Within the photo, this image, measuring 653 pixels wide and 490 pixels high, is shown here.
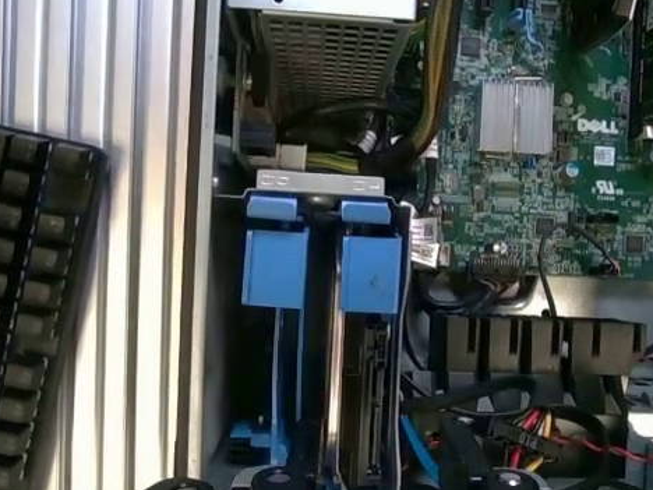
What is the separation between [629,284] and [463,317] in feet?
0.52

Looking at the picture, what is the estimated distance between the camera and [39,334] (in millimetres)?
316

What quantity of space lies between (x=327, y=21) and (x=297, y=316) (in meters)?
0.12

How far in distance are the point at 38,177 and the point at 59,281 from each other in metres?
0.06

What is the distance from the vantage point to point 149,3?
355 millimetres

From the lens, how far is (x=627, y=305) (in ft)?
1.14

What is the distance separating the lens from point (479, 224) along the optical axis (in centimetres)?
33.4

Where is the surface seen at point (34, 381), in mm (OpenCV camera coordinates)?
(-168, 79, 315)

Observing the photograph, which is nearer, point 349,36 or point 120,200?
point 349,36

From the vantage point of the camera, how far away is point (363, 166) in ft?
0.86

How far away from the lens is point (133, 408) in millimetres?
349

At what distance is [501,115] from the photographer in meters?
0.33

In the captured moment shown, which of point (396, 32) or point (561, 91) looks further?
point (561, 91)

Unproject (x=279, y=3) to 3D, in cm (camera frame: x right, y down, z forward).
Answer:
(-1.5, -8.0, 18.4)

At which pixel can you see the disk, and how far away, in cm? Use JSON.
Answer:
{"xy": [363, 376], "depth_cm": 20.0}

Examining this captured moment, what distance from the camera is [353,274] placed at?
19.3cm

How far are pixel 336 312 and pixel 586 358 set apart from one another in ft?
0.45

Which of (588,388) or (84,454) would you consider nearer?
(588,388)
